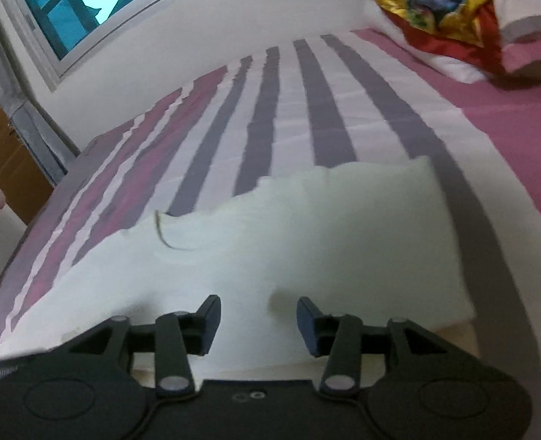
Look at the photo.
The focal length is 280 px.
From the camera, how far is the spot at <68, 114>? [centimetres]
106.5 cm
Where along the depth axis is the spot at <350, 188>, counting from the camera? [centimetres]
26.1 cm
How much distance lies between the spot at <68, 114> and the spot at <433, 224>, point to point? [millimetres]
1534 mm
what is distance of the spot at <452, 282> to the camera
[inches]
6.5 in
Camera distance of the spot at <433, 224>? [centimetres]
20.4 cm
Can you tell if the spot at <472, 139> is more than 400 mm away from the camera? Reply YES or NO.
NO
